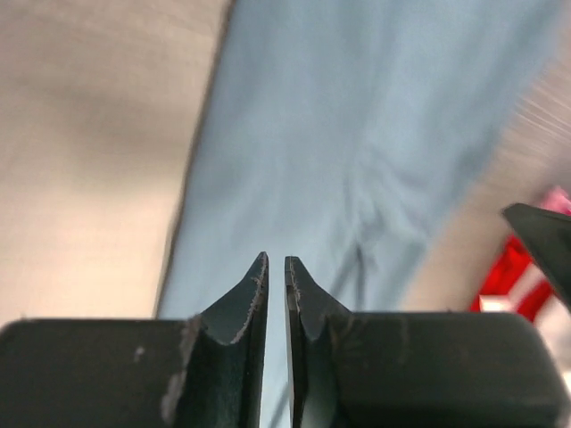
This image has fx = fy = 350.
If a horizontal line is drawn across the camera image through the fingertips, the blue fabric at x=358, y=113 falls above it.
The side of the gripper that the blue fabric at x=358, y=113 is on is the right.
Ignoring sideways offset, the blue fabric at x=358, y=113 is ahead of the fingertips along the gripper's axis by 0.106 metres.
